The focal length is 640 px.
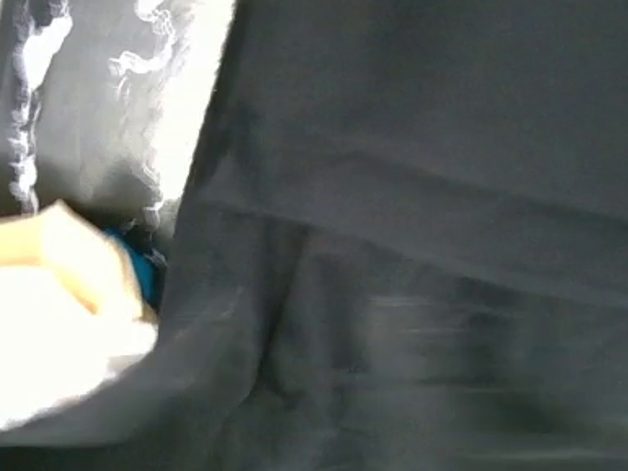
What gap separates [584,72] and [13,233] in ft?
0.770

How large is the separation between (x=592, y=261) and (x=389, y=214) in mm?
82

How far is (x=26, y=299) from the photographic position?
24.2 cm

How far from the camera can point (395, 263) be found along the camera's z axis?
0.260m

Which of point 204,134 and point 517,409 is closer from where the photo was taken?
point 204,134

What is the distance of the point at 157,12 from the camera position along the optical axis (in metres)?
0.221

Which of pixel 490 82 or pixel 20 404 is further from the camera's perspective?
pixel 20 404

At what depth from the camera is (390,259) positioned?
259mm

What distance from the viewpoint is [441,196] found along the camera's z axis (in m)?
0.242

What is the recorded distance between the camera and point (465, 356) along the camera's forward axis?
283mm

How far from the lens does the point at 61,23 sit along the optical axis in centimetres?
22.7

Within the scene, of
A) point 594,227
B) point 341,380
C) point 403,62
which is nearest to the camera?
point 403,62

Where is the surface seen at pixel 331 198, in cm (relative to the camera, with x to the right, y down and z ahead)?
(0.7, -1.4, 24.2)

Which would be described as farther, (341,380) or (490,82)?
(341,380)

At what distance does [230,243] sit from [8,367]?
0.321 ft

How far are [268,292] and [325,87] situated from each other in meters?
0.086

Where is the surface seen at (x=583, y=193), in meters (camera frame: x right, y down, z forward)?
(0.101, -0.016, 0.236)

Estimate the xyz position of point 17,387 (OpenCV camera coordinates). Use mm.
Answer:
(-115, 59, 247)

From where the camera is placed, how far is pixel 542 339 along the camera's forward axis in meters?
0.274

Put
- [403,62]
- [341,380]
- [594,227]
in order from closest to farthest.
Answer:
[403,62] < [594,227] < [341,380]

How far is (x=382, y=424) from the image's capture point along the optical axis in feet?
0.981

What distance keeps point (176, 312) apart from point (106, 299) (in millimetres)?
28

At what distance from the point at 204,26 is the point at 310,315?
12.2 centimetres
